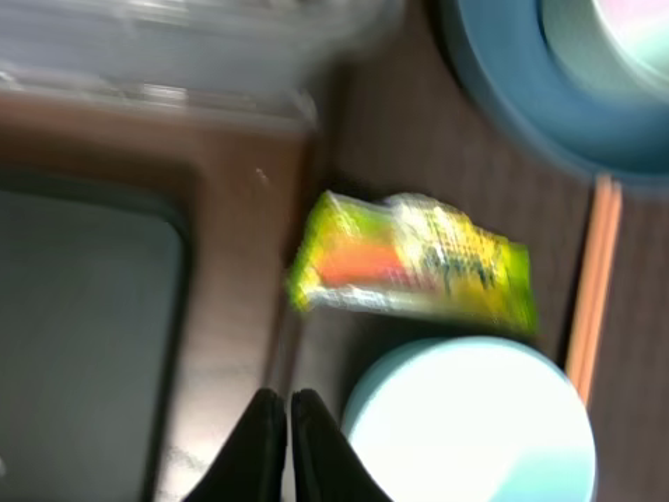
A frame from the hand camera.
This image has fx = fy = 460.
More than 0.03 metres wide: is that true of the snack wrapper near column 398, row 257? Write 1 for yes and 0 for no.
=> 1
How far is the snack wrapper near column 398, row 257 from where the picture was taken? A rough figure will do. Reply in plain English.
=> The camera is separated from the snack wrapper near column 398, row 257 by 23 centimetres.
